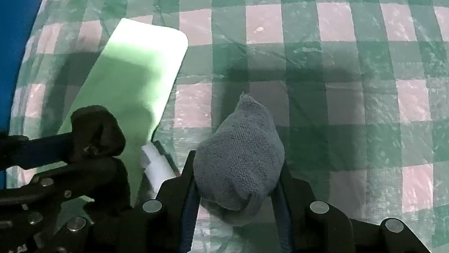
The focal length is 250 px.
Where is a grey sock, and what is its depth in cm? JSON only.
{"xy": [238, 164], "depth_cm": 8.8}
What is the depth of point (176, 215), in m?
0.076
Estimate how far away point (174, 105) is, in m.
0.198
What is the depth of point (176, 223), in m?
0.073
